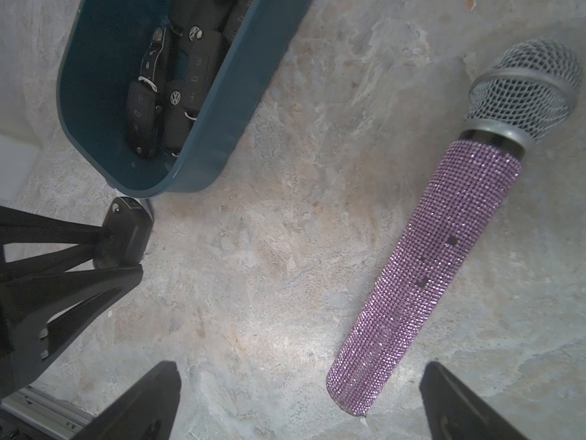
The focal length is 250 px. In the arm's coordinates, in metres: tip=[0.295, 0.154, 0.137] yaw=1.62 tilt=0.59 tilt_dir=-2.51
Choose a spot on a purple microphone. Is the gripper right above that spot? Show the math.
Purple microphone: pixel (443, 239)
Going straight down, the gripper lands at: (352, 293)
Gap right in the image ≈ 0.061 m
Gap up in the image ≈ 0.044 m
Image right, in the arm's axes = (cos(yaw), sin(yaw)) = (cos(1.62), sin(1.62)) = (-0.049, 0.999)
Image up, in the arm's axes = (-sin(yaw), cos(yaw)) = (-0.999, -0.049)
Move = gap right × image right + gap up × image up = 0.061 × (-0.049, 0.999) + 0.044 × (-0.999, -0.049) = (-0.047, 0.059) m
Goal = tip + move = (0.295, 0.154) + (-0.047, 0.059) = (0.248, 0.213) m
Length of the move = √((-0.047)² + 0.059²) = 0.075 m
Lined up (within 0.02 m)? 0.075 ≥ 0.02, so no
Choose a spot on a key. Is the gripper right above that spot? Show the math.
Key: pixel (127, 223)
Going straight down, the gripper lands at: (352, 293)
Gap right in the image ≈ -0.164 m
Gap up in the image ≈ 0.053 m
Image right, in the arm's axes = (cos(yaw), sin(yaw)) = (cos(1.62), sin(1.62)) = (-0.049, 0.999)
Image up, in the arm's axes = (-sin(yaw), cos(yaw)) = (-0.999, -0.049)
Move = gap right × image right + gap up × image up = -0.164 × (-0.049, 0.999) + 0.053 × (-0.999, -0.049) = (-0.045, -0.166) m
Goal = tip + move = (0.295, 0.154) + (-0.045, -0.166) = (0.250, -0.012) m
Length of the move = √((-0.045)² + (-0.166)²) = 0.172 m
Lined up (within 0.02 m)? 0.172 ≥ 0.02, so no
